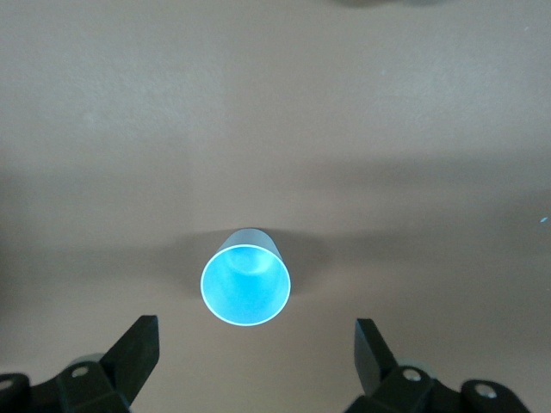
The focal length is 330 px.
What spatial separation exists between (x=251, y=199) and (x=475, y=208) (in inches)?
9.75

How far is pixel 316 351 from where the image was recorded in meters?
0.40

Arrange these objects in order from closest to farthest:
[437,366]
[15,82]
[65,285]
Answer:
[15,82], [65,285], [437,366]

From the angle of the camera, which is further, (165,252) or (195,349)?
(195,349)

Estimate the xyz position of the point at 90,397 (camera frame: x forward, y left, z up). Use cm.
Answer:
(9.4, 5.3, -5.3)

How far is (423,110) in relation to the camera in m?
0.34

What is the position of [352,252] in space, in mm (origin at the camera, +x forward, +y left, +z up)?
(375, -84, -48)

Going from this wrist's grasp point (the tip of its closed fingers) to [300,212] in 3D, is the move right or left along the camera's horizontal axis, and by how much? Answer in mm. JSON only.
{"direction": "right", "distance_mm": 34}

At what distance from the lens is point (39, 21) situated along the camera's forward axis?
1.018 ft

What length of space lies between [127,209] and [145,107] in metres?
0.11

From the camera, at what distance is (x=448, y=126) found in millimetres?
345

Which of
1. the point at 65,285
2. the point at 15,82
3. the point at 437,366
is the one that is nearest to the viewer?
the point at 15,82

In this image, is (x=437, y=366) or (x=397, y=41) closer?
(x=397, y=41)

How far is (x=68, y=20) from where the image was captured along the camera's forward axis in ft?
1.02

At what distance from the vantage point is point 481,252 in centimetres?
38.0

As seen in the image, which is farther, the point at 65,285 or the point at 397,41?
the point at 65,285

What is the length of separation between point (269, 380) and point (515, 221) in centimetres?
34.4

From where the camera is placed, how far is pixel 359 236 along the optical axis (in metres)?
0.37

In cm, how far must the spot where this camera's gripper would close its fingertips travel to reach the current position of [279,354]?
26.4

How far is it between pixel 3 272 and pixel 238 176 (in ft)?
0.93

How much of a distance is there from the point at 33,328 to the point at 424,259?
0.46m

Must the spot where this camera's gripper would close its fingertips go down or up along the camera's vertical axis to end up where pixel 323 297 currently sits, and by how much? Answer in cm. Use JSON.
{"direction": "down", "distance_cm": 3.9}

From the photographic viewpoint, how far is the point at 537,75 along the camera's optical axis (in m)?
0.34

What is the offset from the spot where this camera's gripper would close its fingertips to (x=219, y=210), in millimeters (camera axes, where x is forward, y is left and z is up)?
(194, 53, 62)

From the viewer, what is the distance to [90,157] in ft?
1.12

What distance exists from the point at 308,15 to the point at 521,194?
0.976ft

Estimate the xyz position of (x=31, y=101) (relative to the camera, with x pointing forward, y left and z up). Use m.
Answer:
(0.326, 0.243, 0.108)
